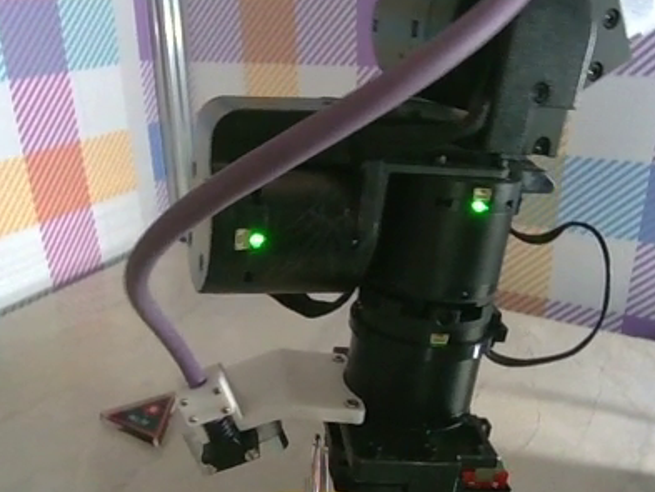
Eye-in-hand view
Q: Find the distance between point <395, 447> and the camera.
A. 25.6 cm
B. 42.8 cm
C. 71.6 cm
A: A
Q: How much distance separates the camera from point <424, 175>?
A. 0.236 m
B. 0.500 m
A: A
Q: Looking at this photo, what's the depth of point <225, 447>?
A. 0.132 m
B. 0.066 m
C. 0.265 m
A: C
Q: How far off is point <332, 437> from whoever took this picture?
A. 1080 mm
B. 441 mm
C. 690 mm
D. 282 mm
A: D
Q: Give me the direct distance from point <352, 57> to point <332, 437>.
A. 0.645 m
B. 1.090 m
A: A
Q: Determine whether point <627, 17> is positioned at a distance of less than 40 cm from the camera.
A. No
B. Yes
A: B
